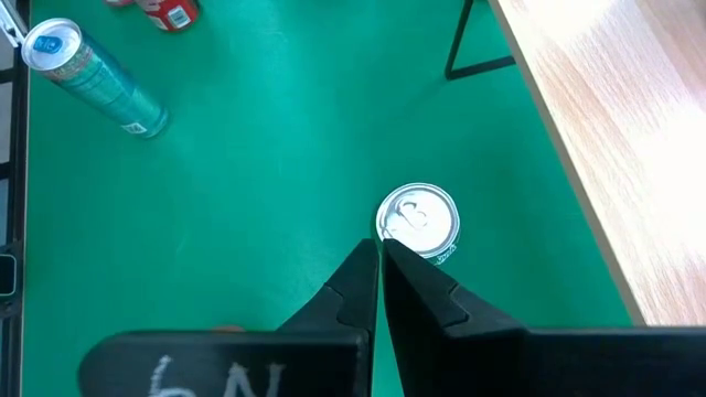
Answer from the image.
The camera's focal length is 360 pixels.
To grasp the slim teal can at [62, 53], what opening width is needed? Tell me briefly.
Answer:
The span of the slim teal can at [62, 53] from edge to edge is 0.048 m.
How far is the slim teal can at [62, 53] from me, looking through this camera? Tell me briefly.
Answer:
The z-distance from the camera to the slim teal can at [62, 53] is 0.297 m.
